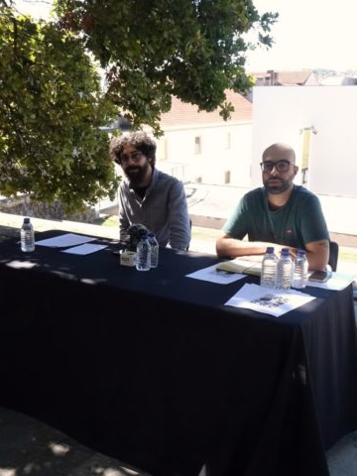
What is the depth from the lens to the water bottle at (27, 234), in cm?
284.5
